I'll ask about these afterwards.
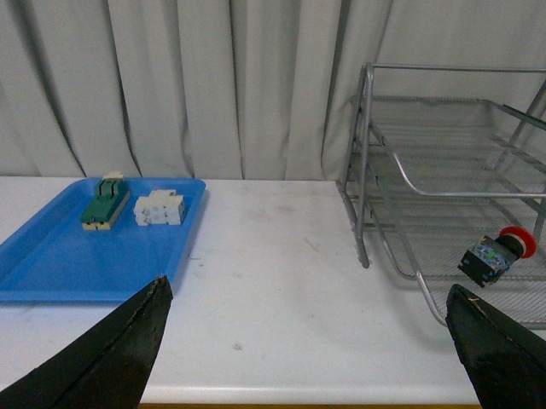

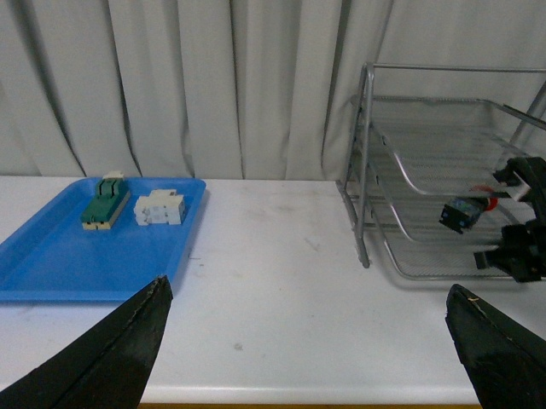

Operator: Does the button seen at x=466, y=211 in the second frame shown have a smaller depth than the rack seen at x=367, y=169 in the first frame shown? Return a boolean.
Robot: true
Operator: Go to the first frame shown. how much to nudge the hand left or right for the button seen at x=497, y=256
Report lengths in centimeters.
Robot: right: 22.3 cm
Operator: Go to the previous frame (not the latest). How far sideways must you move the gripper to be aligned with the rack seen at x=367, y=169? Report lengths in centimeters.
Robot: right: 13.3 cm
